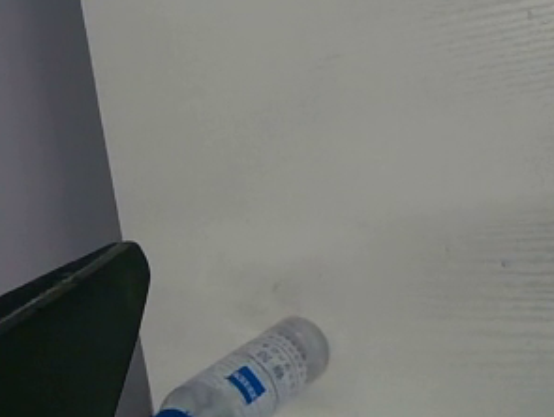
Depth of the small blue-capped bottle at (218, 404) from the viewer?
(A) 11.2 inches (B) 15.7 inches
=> A
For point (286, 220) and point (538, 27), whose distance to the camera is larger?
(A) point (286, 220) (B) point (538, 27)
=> A
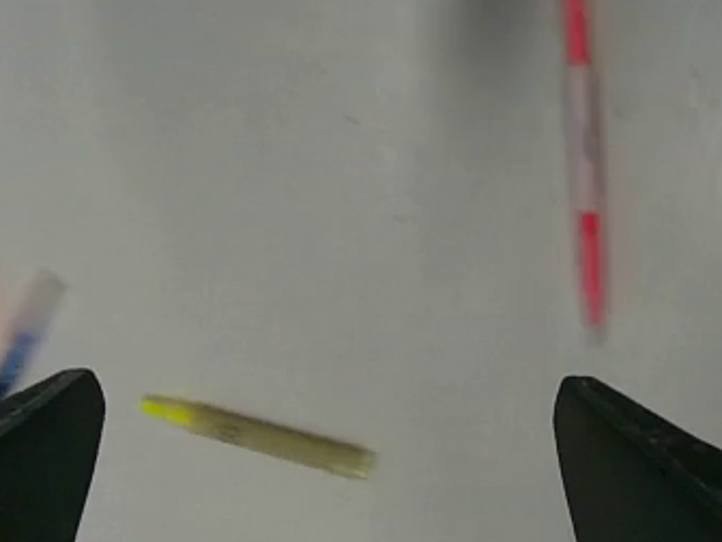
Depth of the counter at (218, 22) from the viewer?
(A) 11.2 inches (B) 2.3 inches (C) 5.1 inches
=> A
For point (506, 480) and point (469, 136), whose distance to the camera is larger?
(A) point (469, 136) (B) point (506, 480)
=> B
